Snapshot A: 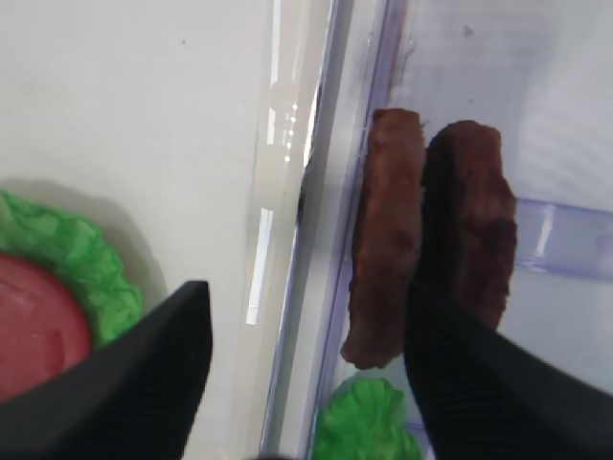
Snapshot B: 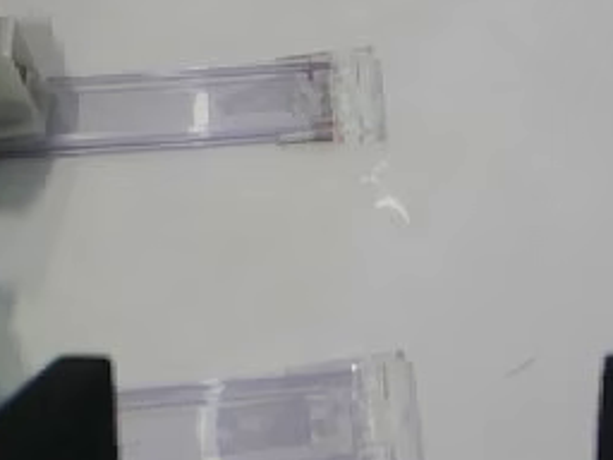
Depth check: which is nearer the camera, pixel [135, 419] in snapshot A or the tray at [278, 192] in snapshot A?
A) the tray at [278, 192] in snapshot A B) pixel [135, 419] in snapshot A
B) pixel [135, 419] in snapshot A
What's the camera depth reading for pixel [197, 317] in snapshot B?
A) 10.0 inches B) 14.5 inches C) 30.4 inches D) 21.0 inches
B) 14.5 inches
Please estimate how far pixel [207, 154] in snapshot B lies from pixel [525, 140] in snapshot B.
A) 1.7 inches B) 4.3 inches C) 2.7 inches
B) 4.3 inches
